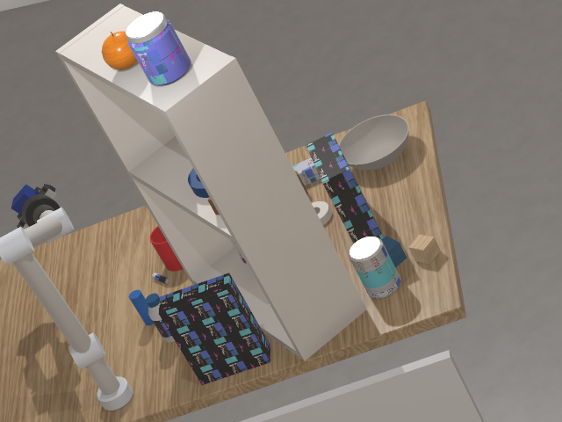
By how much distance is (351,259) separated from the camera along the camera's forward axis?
12.000 ft

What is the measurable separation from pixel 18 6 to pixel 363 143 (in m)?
3.701

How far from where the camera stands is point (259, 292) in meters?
3.856

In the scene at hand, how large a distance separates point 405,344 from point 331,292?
51.13 inches

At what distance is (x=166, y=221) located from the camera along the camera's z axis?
390.7 centimetres

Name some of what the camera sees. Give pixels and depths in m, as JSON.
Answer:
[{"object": "cube", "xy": [424, 249], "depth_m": 3.701}, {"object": "bowl", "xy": [375, 141], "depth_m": 4.125}]

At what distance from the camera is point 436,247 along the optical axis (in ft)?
12.231

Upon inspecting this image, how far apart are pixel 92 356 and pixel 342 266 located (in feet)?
1.774

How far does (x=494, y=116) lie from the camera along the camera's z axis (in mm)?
5533

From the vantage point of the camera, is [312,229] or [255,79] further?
[255,79]

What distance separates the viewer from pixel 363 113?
5.843 m

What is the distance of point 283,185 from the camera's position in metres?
3.486

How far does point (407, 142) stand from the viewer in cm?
408.9

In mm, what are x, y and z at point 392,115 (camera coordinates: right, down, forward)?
(251, -214, 4098)

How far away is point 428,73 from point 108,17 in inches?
92.05

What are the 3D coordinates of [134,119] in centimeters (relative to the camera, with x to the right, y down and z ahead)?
(-30.3, -19.0, 378.8)

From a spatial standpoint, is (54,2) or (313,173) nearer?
(313,173)

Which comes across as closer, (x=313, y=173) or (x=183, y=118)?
(x=183, y=118)
